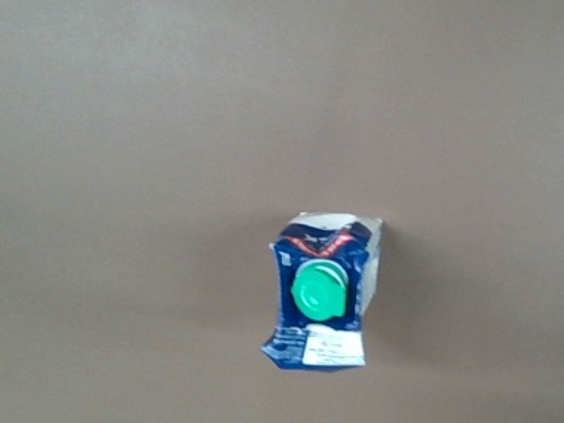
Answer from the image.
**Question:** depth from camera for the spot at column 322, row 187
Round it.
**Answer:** Close to 52 cm.

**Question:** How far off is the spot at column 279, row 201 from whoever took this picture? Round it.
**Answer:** That's 53 cm.

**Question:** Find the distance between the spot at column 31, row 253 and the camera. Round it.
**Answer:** Roughly 58 cm.

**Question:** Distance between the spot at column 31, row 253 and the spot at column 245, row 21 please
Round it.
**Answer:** The distance is about 30 cm.

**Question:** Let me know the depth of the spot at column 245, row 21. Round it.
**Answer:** Around 52 cm.

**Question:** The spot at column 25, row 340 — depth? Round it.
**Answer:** 59 cm.

